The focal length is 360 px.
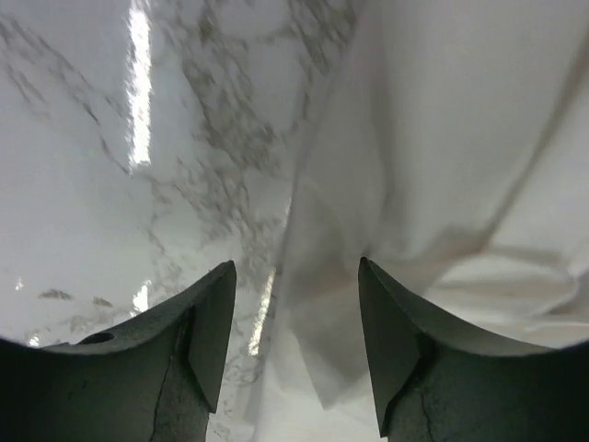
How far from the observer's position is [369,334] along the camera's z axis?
125 millimetres

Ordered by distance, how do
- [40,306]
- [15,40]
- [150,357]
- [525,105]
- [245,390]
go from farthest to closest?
[245,390] > [40,306] > [525,105] > [15,40] > [150,357]

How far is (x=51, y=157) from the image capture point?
5.08 inches

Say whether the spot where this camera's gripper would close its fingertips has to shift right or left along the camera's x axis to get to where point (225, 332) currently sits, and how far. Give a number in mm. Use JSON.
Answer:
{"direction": "left", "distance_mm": 24}

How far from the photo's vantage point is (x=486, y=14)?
0.12m

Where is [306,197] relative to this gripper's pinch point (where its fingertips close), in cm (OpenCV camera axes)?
(0.5, -2.9, 0.4)

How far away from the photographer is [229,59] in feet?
0.39

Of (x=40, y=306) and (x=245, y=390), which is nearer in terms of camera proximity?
(x=40, y=306)

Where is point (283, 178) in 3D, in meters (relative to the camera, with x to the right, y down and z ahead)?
(-0.006, -0.018, 0.147)

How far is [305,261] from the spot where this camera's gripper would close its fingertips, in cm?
2.2

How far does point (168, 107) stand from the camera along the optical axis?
124 millimetres

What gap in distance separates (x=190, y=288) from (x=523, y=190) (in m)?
0.14

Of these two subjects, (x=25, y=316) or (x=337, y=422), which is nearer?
(x=25, y=316)

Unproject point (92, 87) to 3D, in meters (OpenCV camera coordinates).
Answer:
(-0.068, -0.044, 0.118)

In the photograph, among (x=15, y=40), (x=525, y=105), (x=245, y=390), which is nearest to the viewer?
(x=15, y=40)

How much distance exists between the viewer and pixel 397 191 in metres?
0.15

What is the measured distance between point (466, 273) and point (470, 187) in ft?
0.14

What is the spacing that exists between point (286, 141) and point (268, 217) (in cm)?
3.6

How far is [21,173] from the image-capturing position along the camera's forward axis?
13.1 cm

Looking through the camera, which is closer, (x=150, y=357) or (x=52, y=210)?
(x=150, y=357)

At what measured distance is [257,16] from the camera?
11.2cm

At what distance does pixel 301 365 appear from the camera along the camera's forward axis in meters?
0.20

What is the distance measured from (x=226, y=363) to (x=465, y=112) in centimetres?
18.5

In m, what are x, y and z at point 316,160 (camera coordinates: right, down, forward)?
(0.007, -0.025, 0.144)

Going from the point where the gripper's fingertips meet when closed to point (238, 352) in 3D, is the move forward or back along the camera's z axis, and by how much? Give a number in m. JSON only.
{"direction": "forward", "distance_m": 0.063}

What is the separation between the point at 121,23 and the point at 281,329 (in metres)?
0.15

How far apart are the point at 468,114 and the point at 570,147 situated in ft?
0.14
